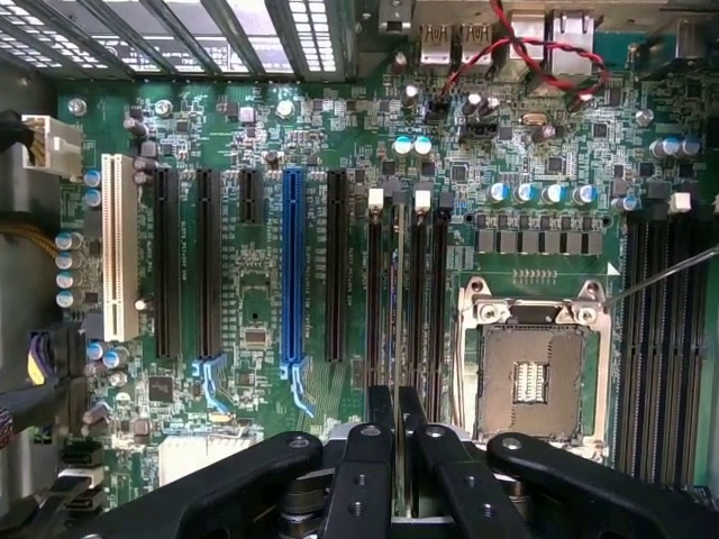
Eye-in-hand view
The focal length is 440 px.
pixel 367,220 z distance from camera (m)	0.209
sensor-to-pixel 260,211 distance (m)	0.209
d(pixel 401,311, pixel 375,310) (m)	0.012
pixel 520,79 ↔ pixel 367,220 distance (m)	0.097
